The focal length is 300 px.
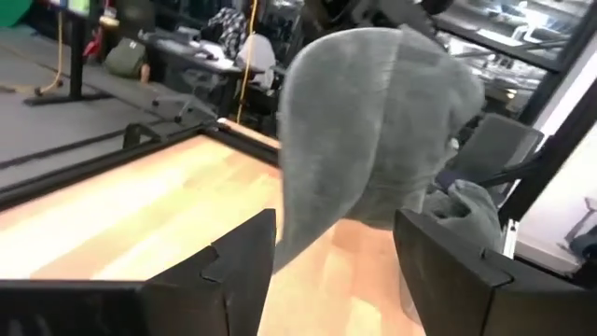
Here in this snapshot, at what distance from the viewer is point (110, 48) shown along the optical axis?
3778 mm

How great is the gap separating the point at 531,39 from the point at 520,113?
787mm

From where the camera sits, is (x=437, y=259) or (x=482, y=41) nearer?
(x=437, y=259)

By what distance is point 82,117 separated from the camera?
8.901ft

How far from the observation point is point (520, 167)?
25.18 inches

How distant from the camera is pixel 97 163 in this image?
49.0 centimetres

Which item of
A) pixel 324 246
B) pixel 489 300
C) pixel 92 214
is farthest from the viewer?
pixel 324 246

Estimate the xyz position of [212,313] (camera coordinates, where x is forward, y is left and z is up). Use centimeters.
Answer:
(5.3, 1.6, -2.5)

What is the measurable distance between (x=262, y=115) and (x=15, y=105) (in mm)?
2124

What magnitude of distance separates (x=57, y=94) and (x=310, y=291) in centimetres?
353.0

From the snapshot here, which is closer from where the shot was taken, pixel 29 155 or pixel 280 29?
pixel 29 155

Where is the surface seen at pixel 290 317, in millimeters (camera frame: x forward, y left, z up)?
(375, 13, -183)

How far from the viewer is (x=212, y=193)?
1.845 feet

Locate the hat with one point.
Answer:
(374,131)

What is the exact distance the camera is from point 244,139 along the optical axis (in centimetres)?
82.7

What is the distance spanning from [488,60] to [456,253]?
416.7 centimetres

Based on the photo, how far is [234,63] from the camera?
8.312 ft

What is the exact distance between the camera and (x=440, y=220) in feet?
1.397
